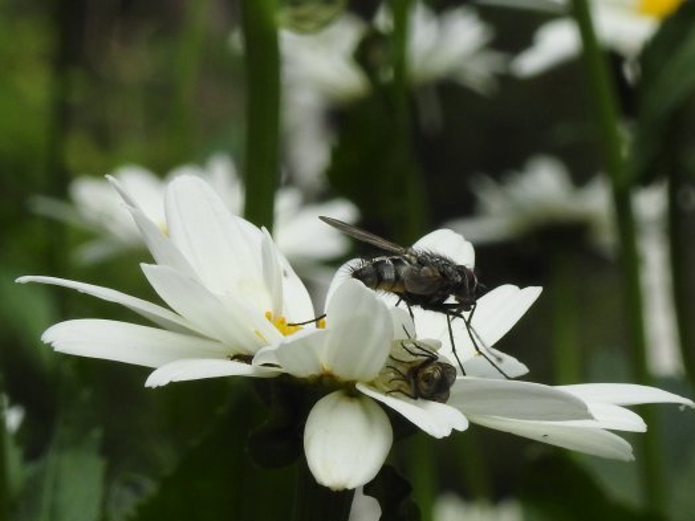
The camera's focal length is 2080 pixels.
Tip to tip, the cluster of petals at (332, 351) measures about 48 millimetres.
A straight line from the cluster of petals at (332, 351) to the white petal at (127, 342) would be 14 millimetres long.
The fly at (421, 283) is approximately 5 millimetres in width.
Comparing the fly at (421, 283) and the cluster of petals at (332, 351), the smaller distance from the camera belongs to the cluster of petals.
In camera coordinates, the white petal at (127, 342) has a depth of 147 millimetres.
